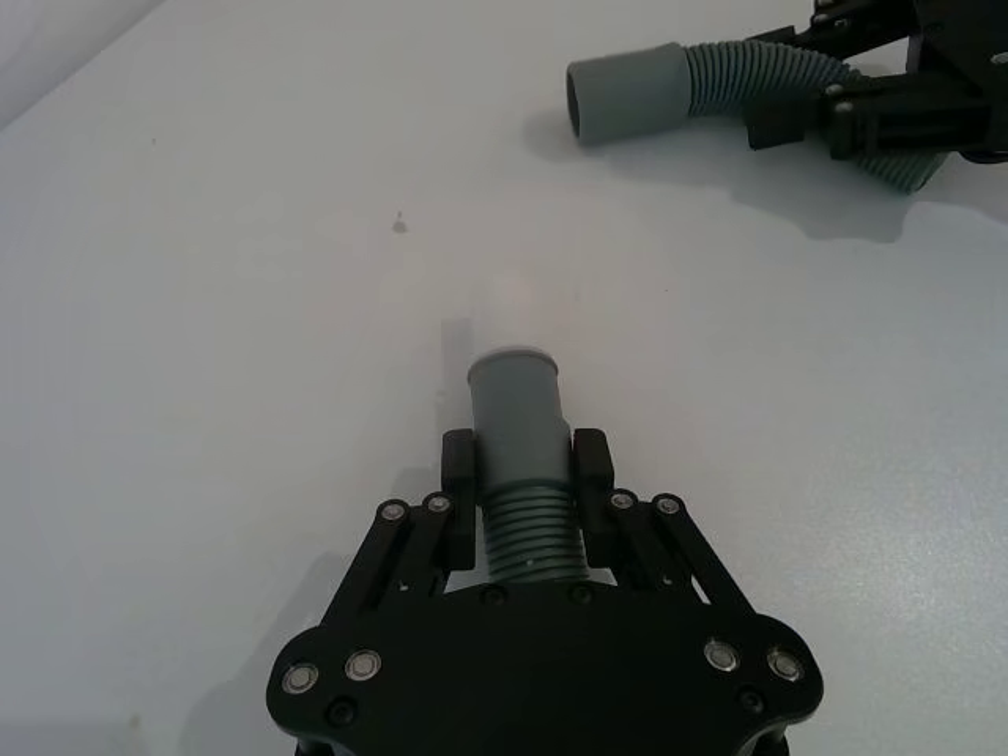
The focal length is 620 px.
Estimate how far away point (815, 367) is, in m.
0.193
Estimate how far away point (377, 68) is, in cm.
27.2
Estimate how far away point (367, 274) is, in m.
0.221
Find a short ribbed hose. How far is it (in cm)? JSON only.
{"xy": [523, 533], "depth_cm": 13.8}
